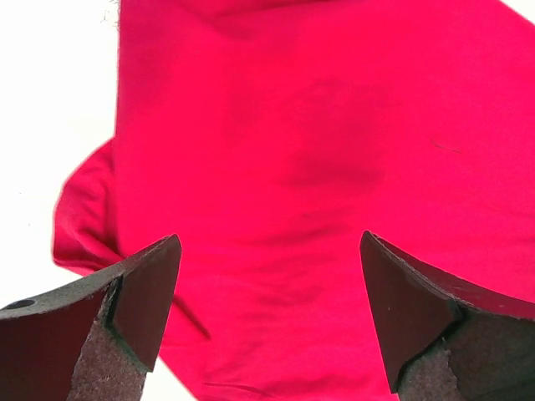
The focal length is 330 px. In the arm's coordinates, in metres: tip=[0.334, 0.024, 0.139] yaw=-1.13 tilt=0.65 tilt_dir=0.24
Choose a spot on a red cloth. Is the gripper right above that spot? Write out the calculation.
Red cloth: at (287, 129)
Where the gripper would land: (247, 188)
Offset right in the image ≈ 0.032 m
Offset up in the image ≈ 0.047 m
Image right, in the arm's axes = (cos(yaw), sin(yaw)) = (cos(-1.13), sin(-1.13)) = (0.427, -0.904)
Image up, in the arm's axes = (-sin(yaw), cos(yaw)) = (0.904, 0.427)
Move = offset right × image right + offset up × image up = 0.032 × (0.427, -0.904) + 0.047 × (0.904, 0.427) = (0.056, -0.009) m
Goal = tip + move = (0.334, 0.024) + (0.056, -0.009) = (0.390, 0.015) m
Distance to move = √(0.056² + (-0.009)²) = 0.057 m
Lined up (within 0.02 m)? 0.057 ≥ 0.02, so no
